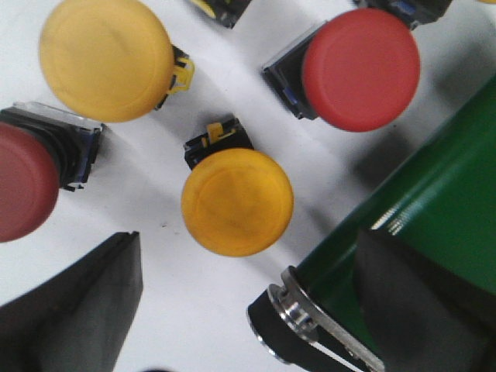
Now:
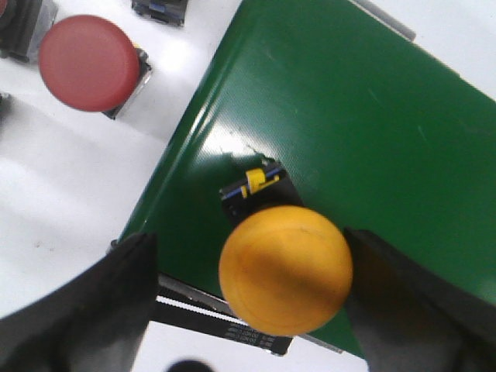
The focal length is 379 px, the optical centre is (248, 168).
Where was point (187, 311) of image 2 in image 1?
[339, 365]
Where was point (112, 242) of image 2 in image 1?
[289, 268]
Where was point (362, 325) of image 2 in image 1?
on the gripper
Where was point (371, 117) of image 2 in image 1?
out of view
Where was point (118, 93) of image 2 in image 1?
[385, 115]
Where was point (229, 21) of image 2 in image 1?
[453, 35]
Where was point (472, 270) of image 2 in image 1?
out of view
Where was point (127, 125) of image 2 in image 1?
[299, 122]
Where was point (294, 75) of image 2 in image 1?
out of view
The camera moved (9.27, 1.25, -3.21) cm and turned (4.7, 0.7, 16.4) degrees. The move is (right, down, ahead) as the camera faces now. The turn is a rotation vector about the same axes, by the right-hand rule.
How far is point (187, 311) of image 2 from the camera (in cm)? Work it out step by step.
Match in image 1: (339, 365)
Lens distortion: small
Corrected for the turn = (339, 365) rotated by (-4.7, -0.7, -16.4) degrees = (397, 370)
Disparity in x = 397 - 187 = 210 px
Pixels from centre = 397 - 248 = 149 px
Depth = (focal length × move right - pixels from centre × move ahead) / disparity = (379 × 9.27 - 149 × (-3.21)) / 210 = (3513.33 - (-478.29)) / 210 = 3991.62 / 210 = 19.0 cm
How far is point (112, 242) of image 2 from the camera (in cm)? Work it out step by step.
Match in image 1: (289, 268)
Lens distortion: small
Corrected for the turn = (289, 268) rotated by (-4.7, -0.7, -16.4) degrees = (317, 286)
Disparity in x = 317 - 112 = 205 px
Pixels from centre = 317 - 248 = 69 px
Depth = (focal length × move right - pixels from centre × move ahead) / disparity = (379 × 9.27 - 69 × (-3.21)) / 205 = (3513.33 - (-221.49)) / 205 = 3734.82 / 205 = 18.2 cm
